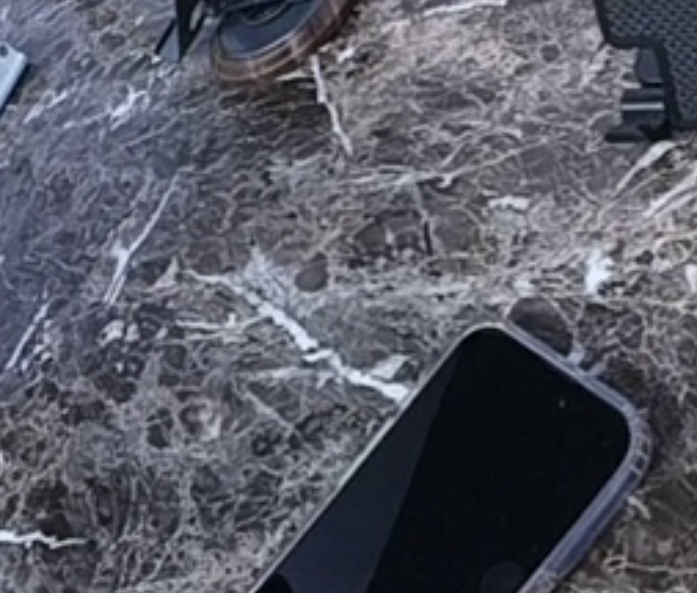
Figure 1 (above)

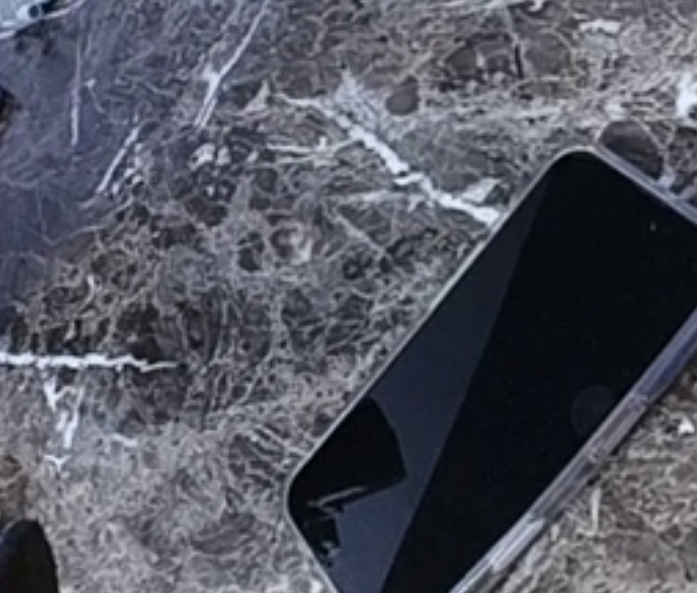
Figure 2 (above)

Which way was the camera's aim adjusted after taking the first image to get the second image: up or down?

Down.

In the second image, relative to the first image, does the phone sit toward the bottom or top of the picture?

Top.

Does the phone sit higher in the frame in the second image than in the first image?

Yes.

